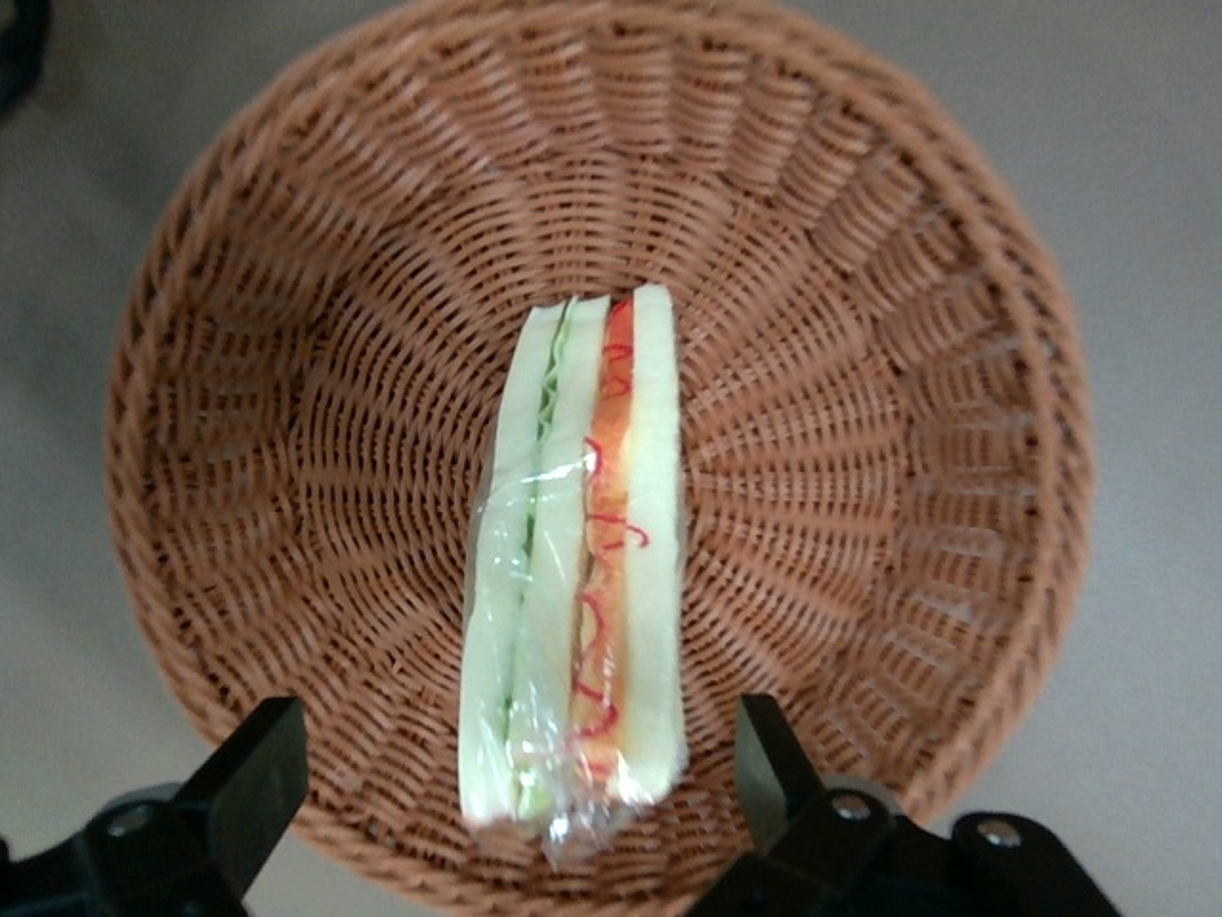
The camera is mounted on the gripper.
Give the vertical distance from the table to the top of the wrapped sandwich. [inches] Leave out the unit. 5.1
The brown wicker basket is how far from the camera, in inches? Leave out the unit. 9.9
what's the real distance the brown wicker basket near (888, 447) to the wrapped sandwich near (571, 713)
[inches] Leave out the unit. 5.9
